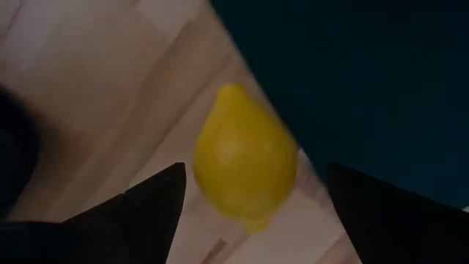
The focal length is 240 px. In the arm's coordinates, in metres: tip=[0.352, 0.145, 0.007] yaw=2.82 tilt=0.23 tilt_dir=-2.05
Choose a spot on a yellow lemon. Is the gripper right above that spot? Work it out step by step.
Yellow lemon: at (244, 163)
Where the gripper would land: (258, 175)
Gap right in the image ≈ -0.007 m
Gap up in the image ≈ 0.007 m
Image right, in the arm's axes = (cos(yaw), sin(yaw)) = (cos(2.82), sin(2.82)) = (-0.949, 0.316)
Image up, in the arm's axes = (-sin(yaw), cos(yaw)) = (-0.316, -0.949)
Move = gap right · image right + gap up · image up = -0.007 · (-0.949, 0.316) + 0.007 · (-0.316, -0.949) = (0.004, -0.009) m
Goal = tip + move = (0.352, 0.145) + (0.004, -0.009) = (0.356, 0.136) m
Length of the move = √(0.004² + (-0.009)²) = 0.010 m
Lined up (within 0.02 m)? 0.010 < 0.02, so yes
